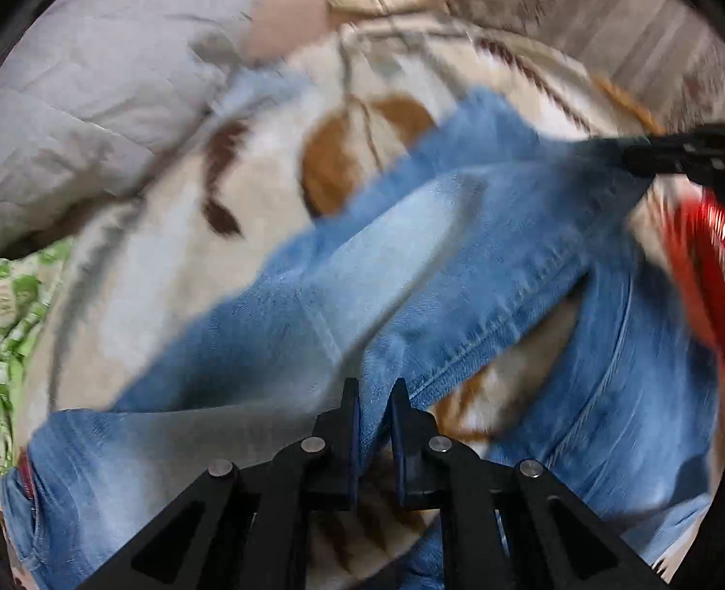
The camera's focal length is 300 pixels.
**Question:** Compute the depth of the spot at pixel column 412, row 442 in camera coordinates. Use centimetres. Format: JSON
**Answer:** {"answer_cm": 7.8}

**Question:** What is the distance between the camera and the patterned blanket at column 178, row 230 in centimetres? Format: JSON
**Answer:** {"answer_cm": 17.0}

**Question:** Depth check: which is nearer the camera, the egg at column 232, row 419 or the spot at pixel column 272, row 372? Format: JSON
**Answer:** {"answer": null}

